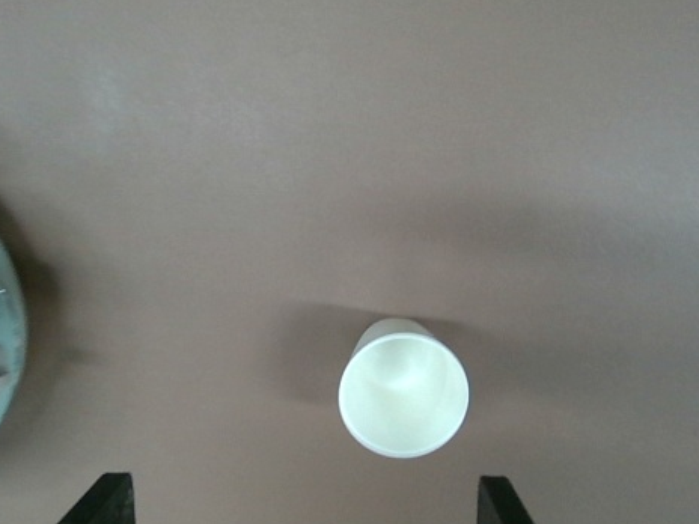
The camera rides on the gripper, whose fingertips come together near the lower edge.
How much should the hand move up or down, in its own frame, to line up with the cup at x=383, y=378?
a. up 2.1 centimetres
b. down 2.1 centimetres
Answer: b
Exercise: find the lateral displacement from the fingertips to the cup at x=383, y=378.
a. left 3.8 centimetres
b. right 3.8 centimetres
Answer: b
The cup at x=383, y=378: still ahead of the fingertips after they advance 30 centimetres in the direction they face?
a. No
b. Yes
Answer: a
